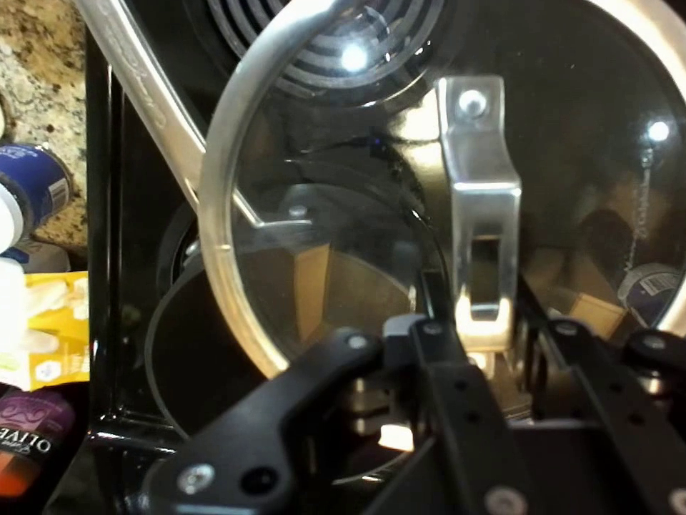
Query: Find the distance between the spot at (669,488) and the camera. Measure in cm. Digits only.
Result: 7.0
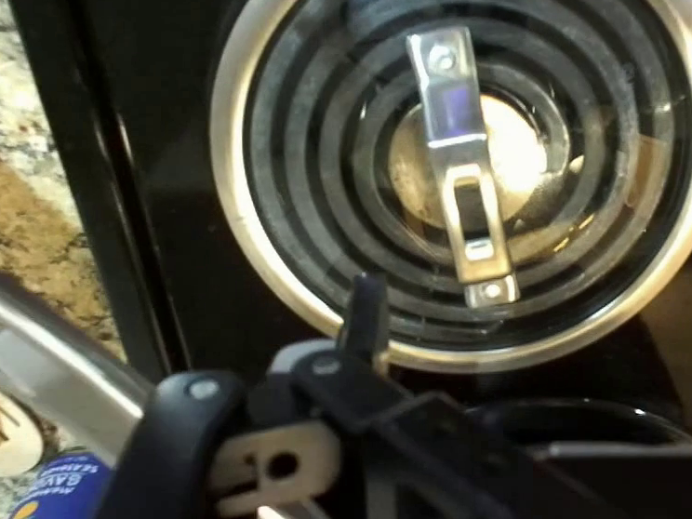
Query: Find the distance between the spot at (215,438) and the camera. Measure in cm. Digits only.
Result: 10.2
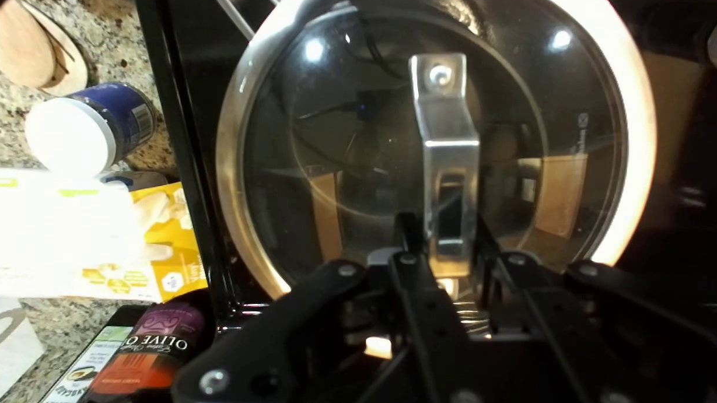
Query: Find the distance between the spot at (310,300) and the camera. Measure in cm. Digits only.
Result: 10.8
